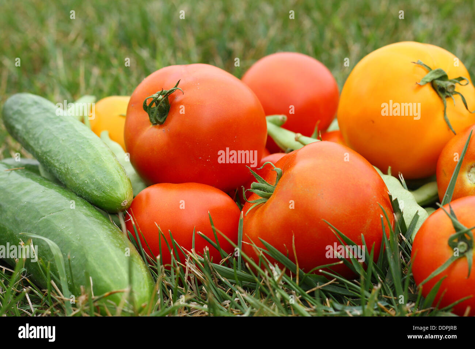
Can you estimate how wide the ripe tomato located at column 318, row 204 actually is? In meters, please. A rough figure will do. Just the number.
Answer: 0.08
